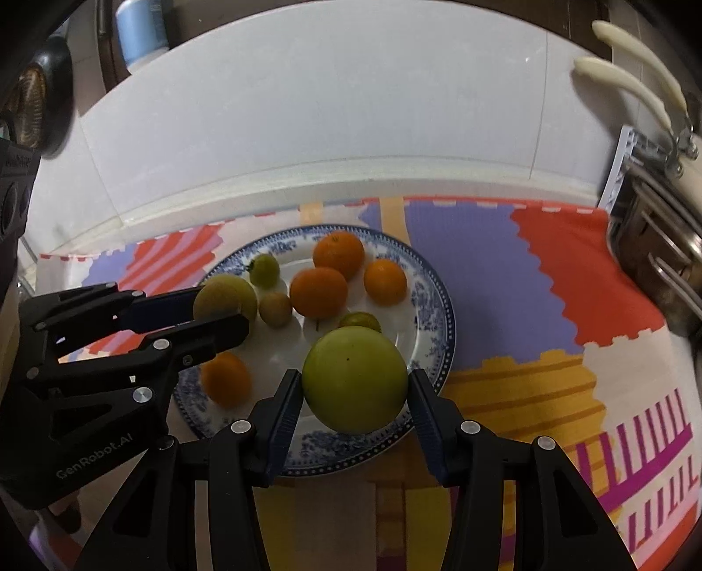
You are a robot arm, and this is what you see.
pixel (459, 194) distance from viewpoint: 26.7 cm.
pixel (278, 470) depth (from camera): 7.2 cm.
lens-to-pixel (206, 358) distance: 10.3 cm.
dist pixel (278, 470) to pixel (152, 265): 32.7 cm.
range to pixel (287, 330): 19.1 cm.
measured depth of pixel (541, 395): 14.2 cm.
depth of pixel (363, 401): 9.9 cm.
